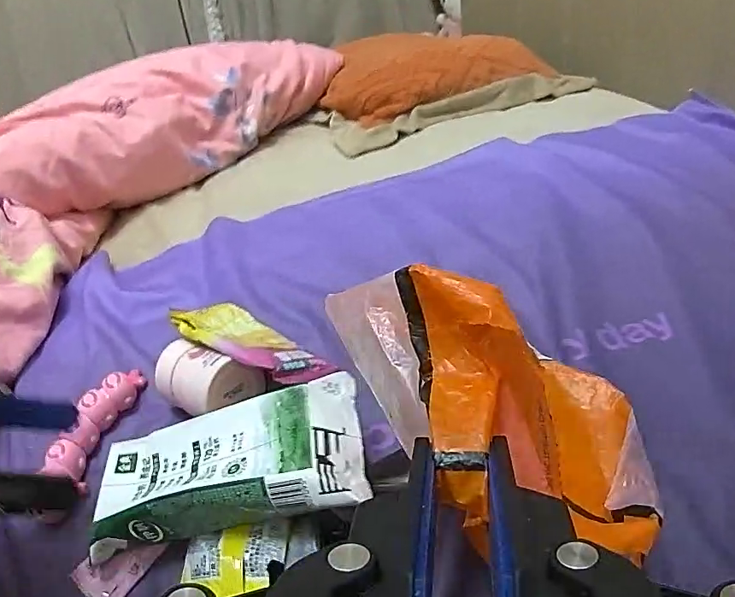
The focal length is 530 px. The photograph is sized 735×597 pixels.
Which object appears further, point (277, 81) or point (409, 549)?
point (277, 81)

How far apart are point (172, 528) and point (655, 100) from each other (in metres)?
0.903

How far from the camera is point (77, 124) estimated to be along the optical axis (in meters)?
0.631

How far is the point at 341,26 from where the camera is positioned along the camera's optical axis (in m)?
1.954

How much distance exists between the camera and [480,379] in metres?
0.135

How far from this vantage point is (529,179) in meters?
0.544

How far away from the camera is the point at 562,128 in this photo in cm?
68.4

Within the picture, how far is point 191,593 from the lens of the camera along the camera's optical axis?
0.221ft

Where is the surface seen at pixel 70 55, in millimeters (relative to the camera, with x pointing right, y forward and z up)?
(-1196, 1669, 939)

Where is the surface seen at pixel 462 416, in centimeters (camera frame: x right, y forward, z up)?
(2.3, 12.5, -2.9)

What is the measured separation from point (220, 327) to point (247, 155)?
1.829ft

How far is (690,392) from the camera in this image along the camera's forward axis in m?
0.263

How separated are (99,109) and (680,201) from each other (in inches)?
29.83

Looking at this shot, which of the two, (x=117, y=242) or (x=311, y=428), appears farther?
(x=117, y=242)

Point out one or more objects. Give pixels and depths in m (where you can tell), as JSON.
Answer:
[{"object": "pink toy", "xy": [93, 425], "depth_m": 0.347}, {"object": "green-and-white carton", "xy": [234, 459], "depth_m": 0.241}, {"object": "pink tub", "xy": [204, 378], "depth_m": 0.323}, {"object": "orange wrapper", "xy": [508, 408]}]

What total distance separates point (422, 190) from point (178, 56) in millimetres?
545

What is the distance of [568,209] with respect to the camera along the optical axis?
1.543 ft

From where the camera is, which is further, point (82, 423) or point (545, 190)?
point (545, 190)
